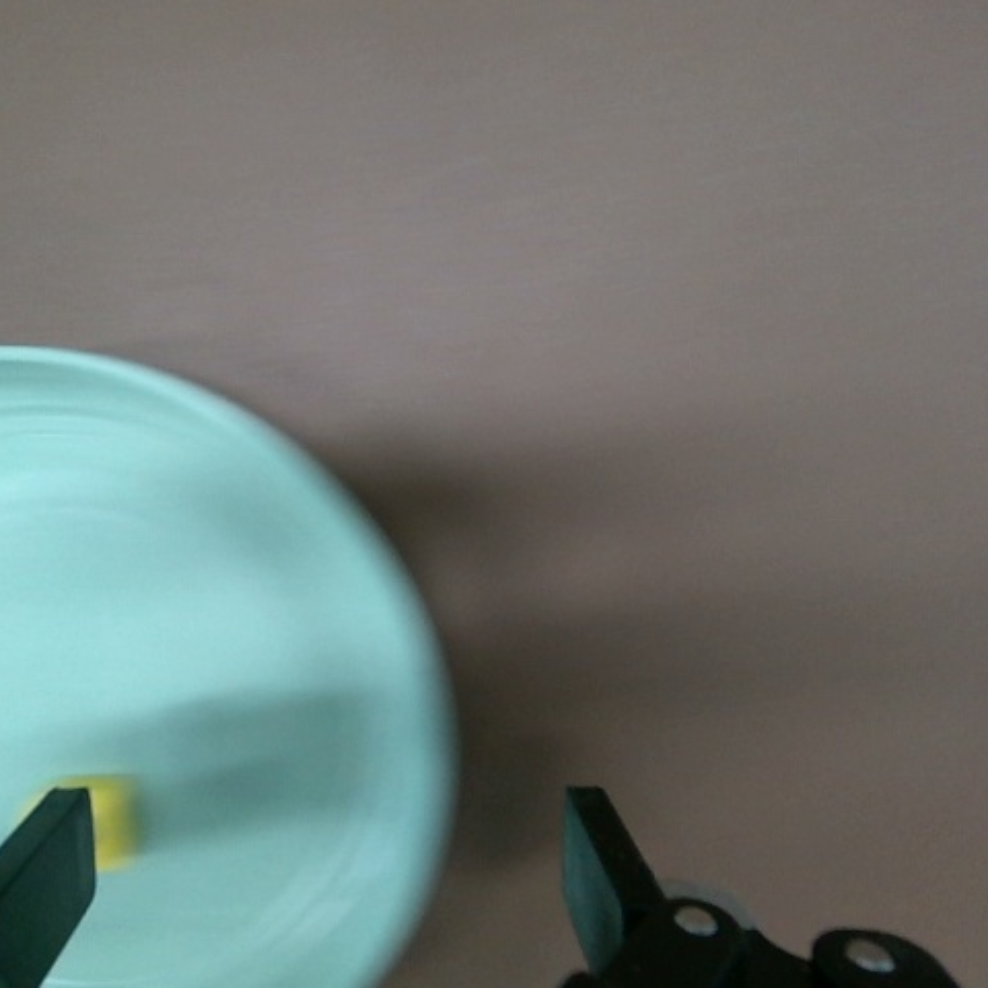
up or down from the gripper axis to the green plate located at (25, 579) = up
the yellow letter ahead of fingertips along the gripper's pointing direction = 4.2 cm
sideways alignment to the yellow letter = left by 6.0 cm
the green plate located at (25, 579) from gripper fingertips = 9.8 cm
